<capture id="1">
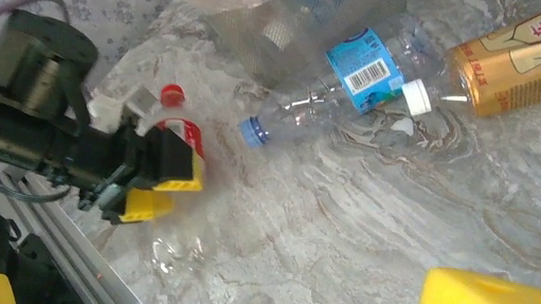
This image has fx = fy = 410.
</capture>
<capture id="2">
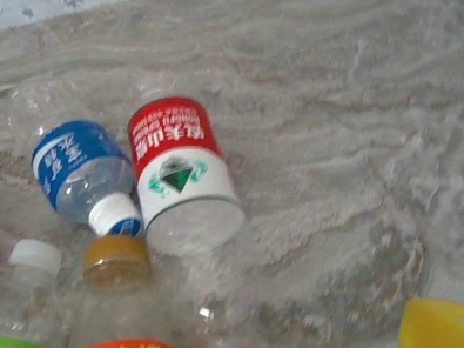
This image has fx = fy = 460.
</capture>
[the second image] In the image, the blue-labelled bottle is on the left.
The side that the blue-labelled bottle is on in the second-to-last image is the right.
